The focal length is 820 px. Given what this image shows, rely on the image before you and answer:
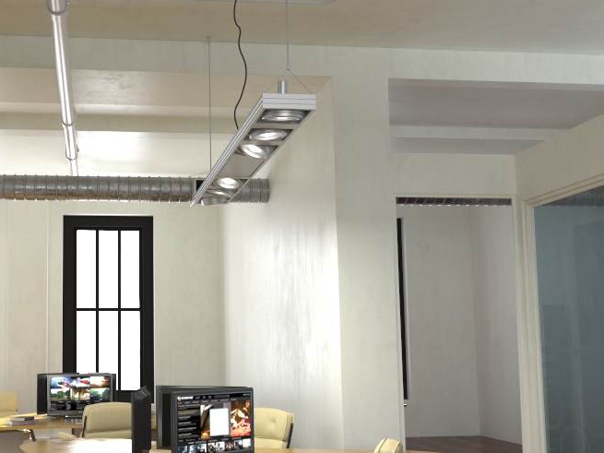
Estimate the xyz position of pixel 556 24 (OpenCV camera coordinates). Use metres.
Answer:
(2.23, -1.79, 7.82)

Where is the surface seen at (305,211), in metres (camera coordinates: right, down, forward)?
(0.03, -0.15, 8.81)

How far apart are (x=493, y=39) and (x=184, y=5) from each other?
3003mm

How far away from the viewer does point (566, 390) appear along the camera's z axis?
749 centimetres

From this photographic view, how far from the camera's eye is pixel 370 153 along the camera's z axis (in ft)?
26.0

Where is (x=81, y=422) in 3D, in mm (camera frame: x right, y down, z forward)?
(-2539, 2263, 9129)

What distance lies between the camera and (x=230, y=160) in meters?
5.72

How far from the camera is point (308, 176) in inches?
344

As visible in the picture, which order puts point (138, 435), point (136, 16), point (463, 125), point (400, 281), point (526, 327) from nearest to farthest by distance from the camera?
point (138, 435) < point (136, 16) < point (526, 327) < point (463, 125) < point (400, 281)

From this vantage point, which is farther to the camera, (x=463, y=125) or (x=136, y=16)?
(x=463, y=125)

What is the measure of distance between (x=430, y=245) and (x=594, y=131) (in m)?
8.43

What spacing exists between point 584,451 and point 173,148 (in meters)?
6.75

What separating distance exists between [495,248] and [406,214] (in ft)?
5.51

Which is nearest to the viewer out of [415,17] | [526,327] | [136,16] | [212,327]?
[136,16]

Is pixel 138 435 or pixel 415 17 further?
pixel 415 17

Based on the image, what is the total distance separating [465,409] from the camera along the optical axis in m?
15.1

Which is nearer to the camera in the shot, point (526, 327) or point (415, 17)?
point (415, 17)

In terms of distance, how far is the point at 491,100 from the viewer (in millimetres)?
10040

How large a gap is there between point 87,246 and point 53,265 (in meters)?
7.72

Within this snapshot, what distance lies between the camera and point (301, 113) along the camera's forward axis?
15.2 ft

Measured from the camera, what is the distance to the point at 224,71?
303 inches

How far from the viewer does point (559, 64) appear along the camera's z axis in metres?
8.56

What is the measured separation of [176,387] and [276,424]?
146 centimetres
